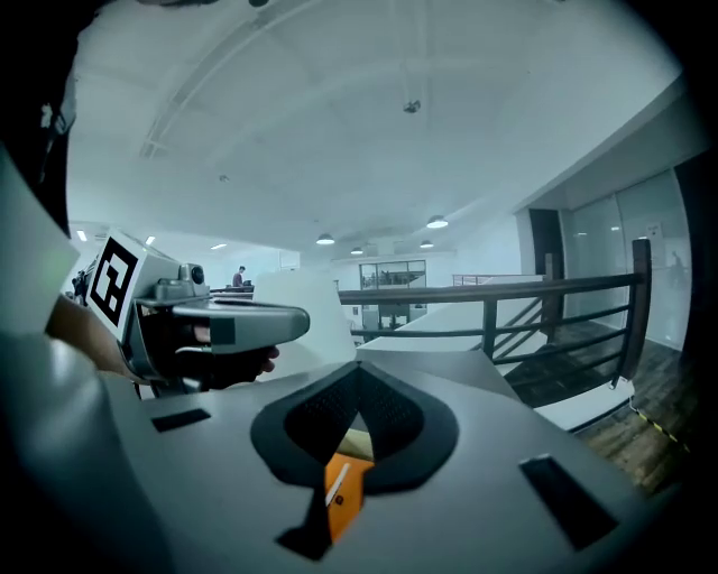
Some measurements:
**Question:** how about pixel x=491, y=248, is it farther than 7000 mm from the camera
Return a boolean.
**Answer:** false

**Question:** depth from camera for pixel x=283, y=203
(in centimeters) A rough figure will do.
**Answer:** 398 cm

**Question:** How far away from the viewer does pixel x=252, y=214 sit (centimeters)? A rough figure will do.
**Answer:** 412 cm

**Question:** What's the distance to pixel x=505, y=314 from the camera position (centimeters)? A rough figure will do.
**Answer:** 189 cm

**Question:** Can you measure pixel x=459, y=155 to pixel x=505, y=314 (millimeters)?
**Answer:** 3283 mm

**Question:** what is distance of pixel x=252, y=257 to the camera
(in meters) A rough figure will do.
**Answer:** 6.38 m

